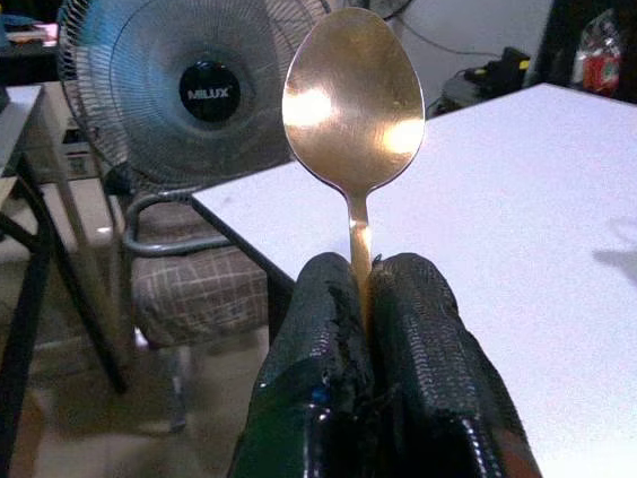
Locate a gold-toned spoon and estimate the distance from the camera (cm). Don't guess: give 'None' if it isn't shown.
<354, 97>, 12.5cm
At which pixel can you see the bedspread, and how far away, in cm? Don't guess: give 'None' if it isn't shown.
None
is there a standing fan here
Yes.
